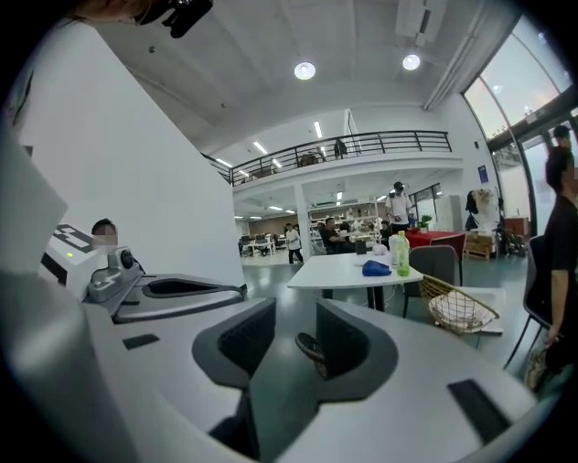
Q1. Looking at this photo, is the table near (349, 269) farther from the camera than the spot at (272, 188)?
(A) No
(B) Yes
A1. A

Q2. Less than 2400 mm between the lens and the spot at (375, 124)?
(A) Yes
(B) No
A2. B

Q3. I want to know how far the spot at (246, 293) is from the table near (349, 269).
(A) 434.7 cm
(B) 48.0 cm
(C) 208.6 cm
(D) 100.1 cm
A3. C

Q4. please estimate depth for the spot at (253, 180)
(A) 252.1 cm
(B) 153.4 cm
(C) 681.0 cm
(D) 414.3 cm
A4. D

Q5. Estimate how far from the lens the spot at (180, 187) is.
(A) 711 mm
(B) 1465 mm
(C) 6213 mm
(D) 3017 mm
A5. B

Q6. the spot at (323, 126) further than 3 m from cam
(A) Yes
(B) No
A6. A

